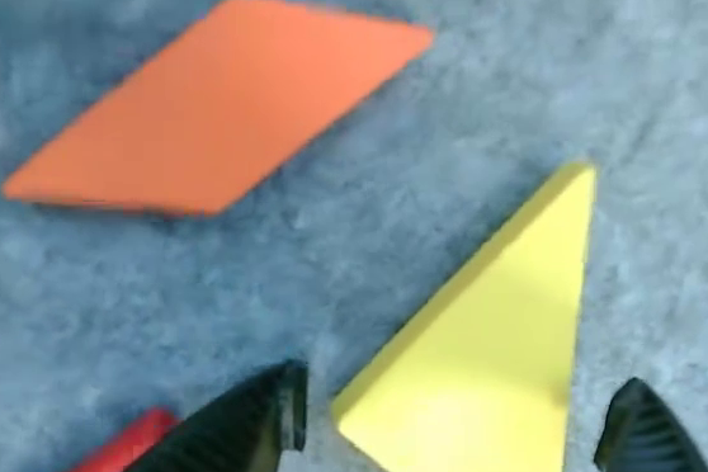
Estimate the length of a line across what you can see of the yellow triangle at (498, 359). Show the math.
True size ≈ 3.9 cm
Edge pixels: (384, 347), (573, 368)
Size in the image = sqrt((573 - 384)^2 + (368 - 347)^2) = 190 px
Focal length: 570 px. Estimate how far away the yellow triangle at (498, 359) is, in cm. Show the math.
Depth = focal length * true size / size in the image = 570 * 3.9 / 190 = 11.7 cm
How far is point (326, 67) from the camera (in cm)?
9.7
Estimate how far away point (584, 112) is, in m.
0.114
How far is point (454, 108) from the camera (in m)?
0.110
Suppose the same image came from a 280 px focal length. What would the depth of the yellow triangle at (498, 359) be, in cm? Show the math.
Depth = focal length * true size / size in the image = 280 * 3.9 / 190 = 5.7 cm
